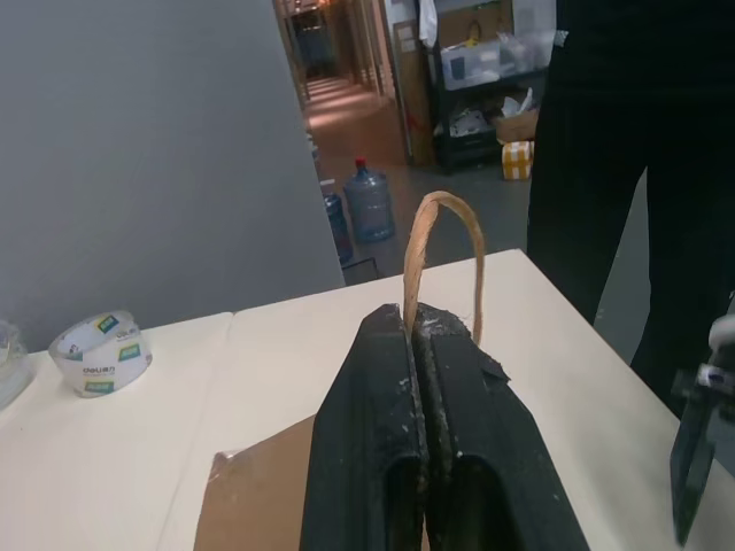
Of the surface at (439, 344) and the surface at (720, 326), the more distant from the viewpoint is the surface at (720, 326).
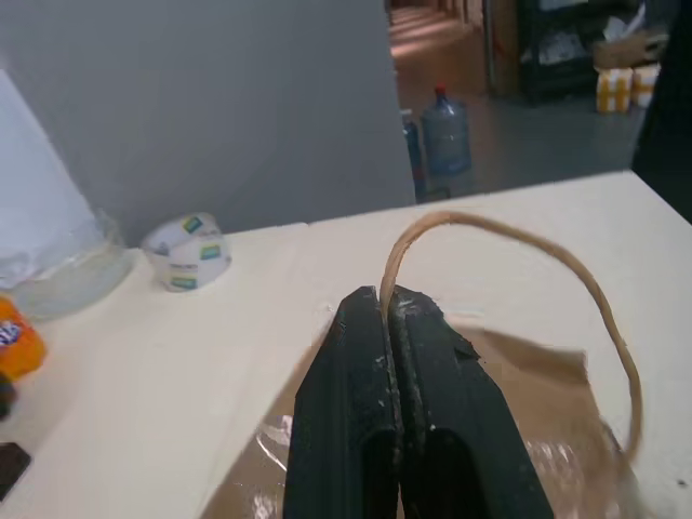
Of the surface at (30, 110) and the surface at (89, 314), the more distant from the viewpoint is the surface at (30, 110).
